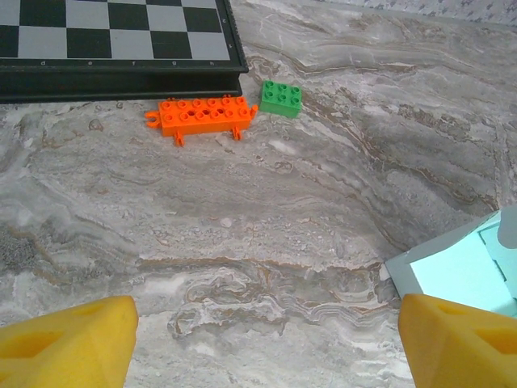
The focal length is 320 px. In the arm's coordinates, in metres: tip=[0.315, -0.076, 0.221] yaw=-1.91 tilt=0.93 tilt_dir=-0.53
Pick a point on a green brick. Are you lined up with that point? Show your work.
Green brick: at (282, 97)
Spot straight below the gripper: (208, 338)
Offset right in the picture ≈ 0.063 m
Offset up in the picture ≈ 0.261 m
Picture right, in the arm's axes = (cos(yaw), sin(yaw)) = (cos(-1.91), sin(-1.91)) = (-0.333, -0.943)
Picture up, in the arm's axes = (-sin(yaw), cos(yaw)) = (0.943, -0.333)
Move = offset right × picture right + offset up × picture up = 0.063 × (-0.333, -0.943) + 0.261 × (0.943, -0.333) = (0.225, -0.146) m
Target = tip + move = (0.315, -0.076) + (0.225, -0.146) = (0.540, -0.222) m
Length of the move = √(0.225² + (-0.146)²) = 0.268 m
Lined up (within 0.02 m)? 0.268 ≥ 0.02, so no
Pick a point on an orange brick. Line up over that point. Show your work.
Orange brick: at (206, 115)
Spot straight below the gripper: (208, 338)
Offset right in the picture ≈ -0.022 m
Offset up in the picture ≈ 0.217 m
Picture right, in the arm's axes = (cos(yaw), sin(yaw)) = (cos(-1.91), sin(-1.91)) = (-0.333, -0.943)
Picture up, in the arm's axes = (-sin(yaw), cos(yaw)) = (0.943, -0.333)
Move = offset right × picture right + offset up × picture up = -0.022 × (-0.333, -0.943) + 0.217 × (0.943, -0.333) = (0.212, -0.052) m
Target = tip + move = (0.315, -0.076) + (0.212, -0.052) = (0.527, -0.128) m
Length of the move = √(0.212² + (-0.052)²) = 0.218 m
Lined up already (within 0.02 m)? 0.218 ≥ 0.02, so no
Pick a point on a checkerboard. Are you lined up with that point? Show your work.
Checkerboard: at (122, 33)
Spot straight below the gripper: (208, 338)
Offset right in the picture ≈ -0.118 m
Offset up in the picture ≈ 0.286 m
Picture right, in the arm's axes = (cos(yaw), sin(yaw)) = (cos(-1.91), sin(-1.91)) = (-0.333, -0.943)
Picture up, in the arm's axes = (-sin(yaw), cos(yaw)) = (0.943, -0.333)
Move = offset right × picture right + offset up × picture up = -0.118 × (-0.333, -0.943) + 0.286 × (0.943, -0.333) = (0.309, 0.016) m
Target = tip + move = (0.315, -0.076) + (0.309, 0.016) = (0.624, -0.060) m
Length of the move = √(0.309² + 0.016²) = 0.309 m
Lined up (within 0.02 m)? 0.309 ≥ 0.02, so no
